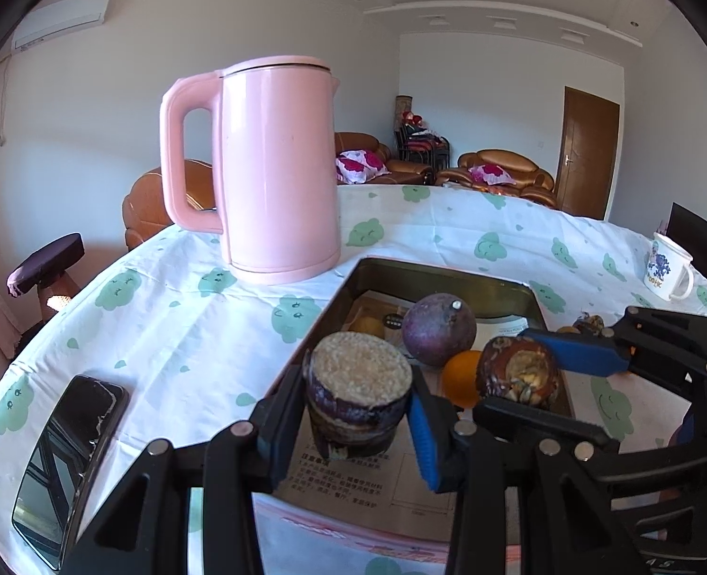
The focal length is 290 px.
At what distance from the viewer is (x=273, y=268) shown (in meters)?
0.287

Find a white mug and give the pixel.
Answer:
(667, 272)

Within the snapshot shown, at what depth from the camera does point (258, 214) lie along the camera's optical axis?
26.5 centimetres

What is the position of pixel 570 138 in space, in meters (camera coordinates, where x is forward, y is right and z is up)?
(2.811, 3.025, 2.134)

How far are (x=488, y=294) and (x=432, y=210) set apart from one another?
216mm

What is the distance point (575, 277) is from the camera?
0.315 meters

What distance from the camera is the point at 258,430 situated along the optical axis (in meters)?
0.075

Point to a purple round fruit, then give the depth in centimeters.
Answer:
[439,329], 17.0 centimeters

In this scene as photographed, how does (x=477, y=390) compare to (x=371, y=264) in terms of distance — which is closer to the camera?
(x=477, y=390)

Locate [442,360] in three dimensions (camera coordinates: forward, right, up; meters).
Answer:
(0.175, 0.057, -0.046)

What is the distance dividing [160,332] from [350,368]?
213 mm

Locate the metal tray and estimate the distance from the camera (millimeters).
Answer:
[433, 272], 233 millimeters

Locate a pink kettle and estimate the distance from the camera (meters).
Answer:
(276, 175), 0.253 meters

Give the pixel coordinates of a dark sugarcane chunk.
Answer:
(357, 393)

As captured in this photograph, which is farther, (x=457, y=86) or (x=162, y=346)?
(x=457, y=86)

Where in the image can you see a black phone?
(67, 464)

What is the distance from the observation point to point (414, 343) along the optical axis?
0.588 feet

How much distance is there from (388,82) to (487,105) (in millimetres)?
1527

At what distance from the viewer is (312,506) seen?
4.30 inches

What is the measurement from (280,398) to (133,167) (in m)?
2.385

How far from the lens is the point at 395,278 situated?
0.248 m

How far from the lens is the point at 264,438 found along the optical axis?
71 millimetres

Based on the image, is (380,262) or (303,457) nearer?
(303,457)
